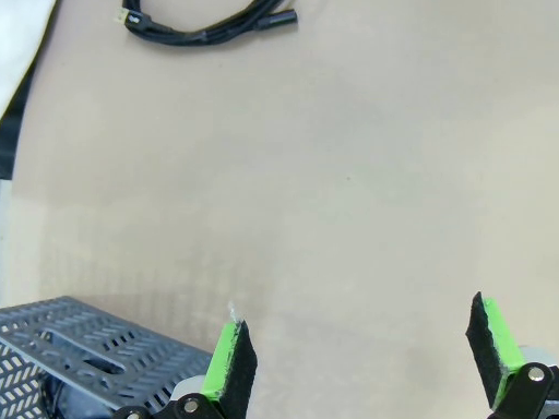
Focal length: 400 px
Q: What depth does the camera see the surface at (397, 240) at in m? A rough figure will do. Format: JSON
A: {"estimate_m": 0.28}
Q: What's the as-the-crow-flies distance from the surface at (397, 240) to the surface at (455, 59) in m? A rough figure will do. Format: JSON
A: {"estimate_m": 0.15}
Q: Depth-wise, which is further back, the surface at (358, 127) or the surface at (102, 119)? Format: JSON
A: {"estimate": "surface at (102, 119)"}
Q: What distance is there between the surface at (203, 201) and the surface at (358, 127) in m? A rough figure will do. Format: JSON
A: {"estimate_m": 0.13}
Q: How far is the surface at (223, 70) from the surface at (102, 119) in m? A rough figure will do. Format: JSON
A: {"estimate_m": 0.12}
